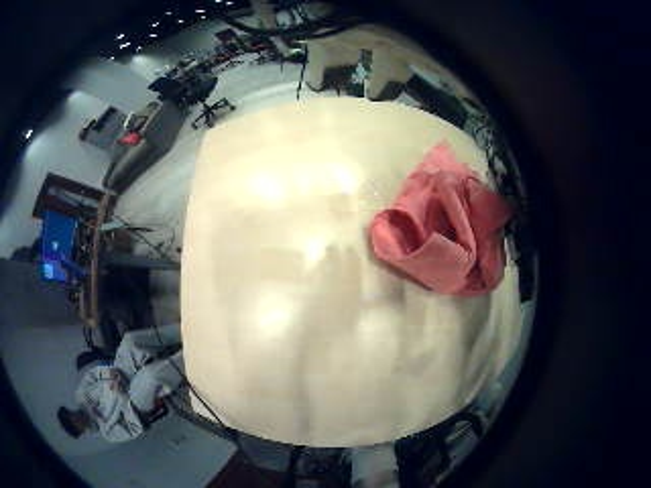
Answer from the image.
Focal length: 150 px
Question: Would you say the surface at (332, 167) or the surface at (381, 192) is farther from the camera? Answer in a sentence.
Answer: The surface at (332, 167) is the farther one.

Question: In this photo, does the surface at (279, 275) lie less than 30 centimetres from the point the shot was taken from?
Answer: yes

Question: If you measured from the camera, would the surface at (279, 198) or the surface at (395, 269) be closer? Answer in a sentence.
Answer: The surface at (395, 269) is nearer the lens.

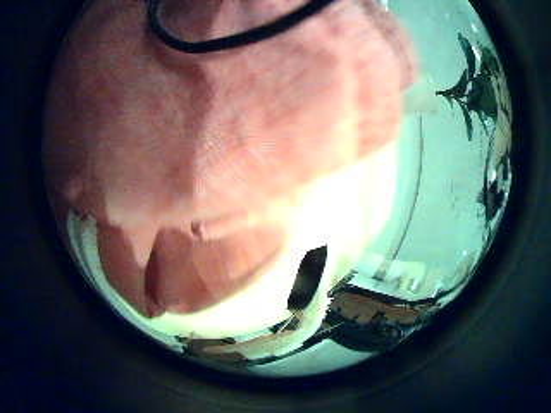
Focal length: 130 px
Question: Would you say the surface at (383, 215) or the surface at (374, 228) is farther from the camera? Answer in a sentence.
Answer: The surface at (383, 215) is the farther one.

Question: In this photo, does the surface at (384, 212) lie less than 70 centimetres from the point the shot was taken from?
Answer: yes

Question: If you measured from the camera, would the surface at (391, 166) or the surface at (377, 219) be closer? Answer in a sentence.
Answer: The surface at (377, 219) is nearer the lens.

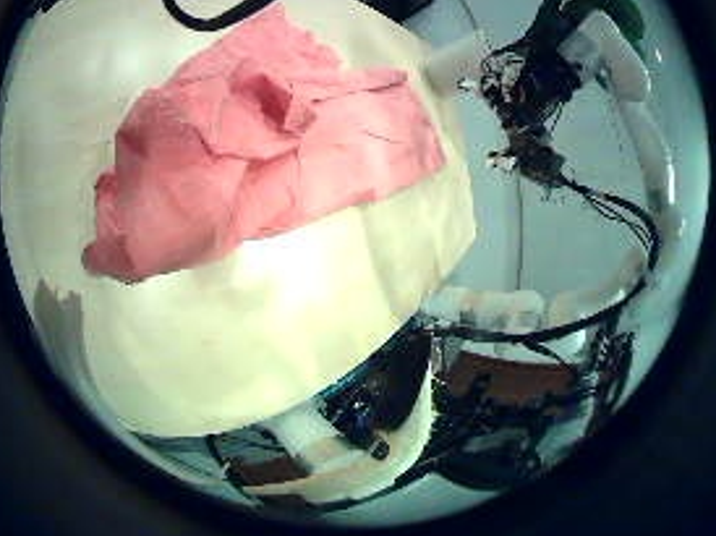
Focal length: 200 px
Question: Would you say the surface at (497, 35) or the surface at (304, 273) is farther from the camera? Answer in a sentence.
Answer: The surface at (497, 35) is the farther one.

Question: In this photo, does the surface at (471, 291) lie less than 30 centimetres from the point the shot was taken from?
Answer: no

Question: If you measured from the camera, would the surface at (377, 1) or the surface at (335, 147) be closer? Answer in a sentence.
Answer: The surface at (335, 147) is nearer the lens.

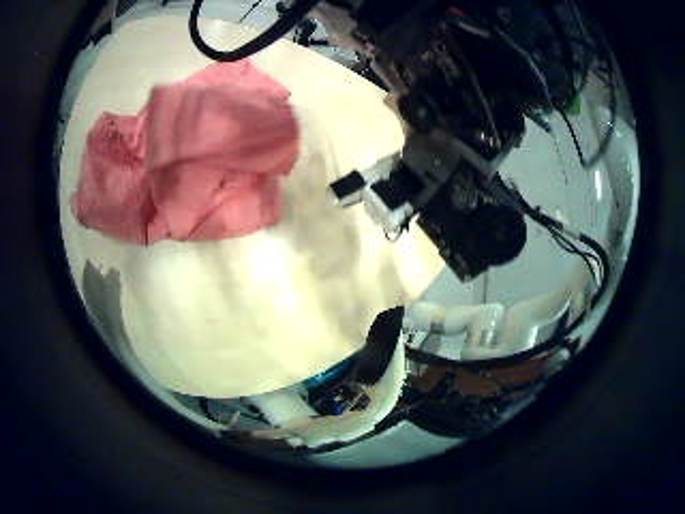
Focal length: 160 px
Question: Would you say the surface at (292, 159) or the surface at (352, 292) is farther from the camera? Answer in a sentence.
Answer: The surface at (352, 292) is the farther one.

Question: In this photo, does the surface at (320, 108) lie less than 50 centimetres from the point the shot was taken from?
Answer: yes

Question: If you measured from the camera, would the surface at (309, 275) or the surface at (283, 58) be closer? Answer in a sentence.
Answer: The surface at (309, 275) is nearer the lens.

